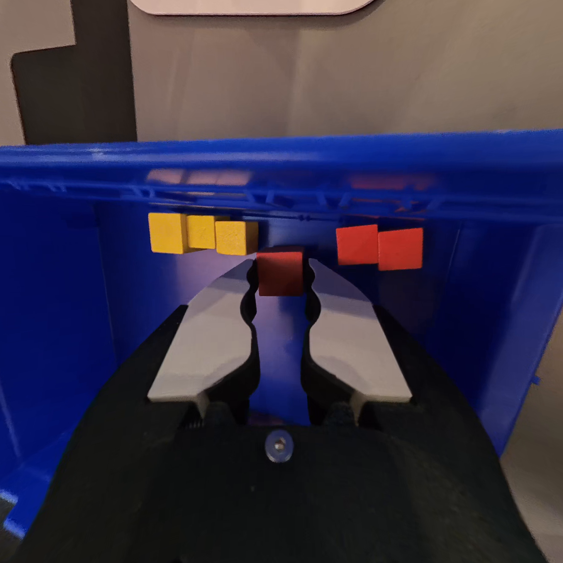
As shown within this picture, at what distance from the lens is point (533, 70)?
0.342 feet

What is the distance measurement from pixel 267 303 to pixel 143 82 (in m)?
0.171

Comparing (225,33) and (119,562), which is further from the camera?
(225,33)

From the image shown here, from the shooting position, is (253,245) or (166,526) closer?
(166,526)

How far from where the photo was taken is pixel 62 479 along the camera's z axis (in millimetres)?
47

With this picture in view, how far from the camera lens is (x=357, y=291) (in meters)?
0.100

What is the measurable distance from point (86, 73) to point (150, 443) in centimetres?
24.6

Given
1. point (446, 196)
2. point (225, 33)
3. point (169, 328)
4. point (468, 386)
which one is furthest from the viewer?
point (225, 33)

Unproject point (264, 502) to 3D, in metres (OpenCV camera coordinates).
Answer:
(-0.003, 0.039, 0.042)

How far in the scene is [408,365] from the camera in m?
0.070

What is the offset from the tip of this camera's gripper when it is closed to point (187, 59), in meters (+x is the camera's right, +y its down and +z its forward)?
(-0.058, -0.127, 0.004)

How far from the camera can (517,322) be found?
0.087m

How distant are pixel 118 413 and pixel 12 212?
0.177 metres

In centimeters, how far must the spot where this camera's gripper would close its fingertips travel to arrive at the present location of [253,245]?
2.3

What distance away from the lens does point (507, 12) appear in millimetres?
102

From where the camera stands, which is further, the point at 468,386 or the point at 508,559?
the point at 468,386

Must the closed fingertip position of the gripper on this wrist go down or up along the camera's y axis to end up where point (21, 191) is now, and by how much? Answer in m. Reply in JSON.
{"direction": "up", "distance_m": 0.047}

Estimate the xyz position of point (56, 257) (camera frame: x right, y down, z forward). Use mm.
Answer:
(-167, -18, 175)

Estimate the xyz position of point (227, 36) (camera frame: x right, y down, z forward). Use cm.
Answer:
(-3.1, -14.2, 13.7)

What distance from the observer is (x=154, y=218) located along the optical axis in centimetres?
14.8

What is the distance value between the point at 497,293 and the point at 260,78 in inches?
6.41

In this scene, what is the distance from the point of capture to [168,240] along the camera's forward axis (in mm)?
150

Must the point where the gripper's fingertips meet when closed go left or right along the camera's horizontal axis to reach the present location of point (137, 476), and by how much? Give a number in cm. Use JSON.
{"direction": "left", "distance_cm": 2.7}

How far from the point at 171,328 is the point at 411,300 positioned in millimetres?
130

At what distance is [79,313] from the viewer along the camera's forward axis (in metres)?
0.196

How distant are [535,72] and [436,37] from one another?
0.046 metres

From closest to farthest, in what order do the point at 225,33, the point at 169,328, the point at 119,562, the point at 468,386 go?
the point at 119,562
the point at 169,328
the point at 468,386
the point at 225,33
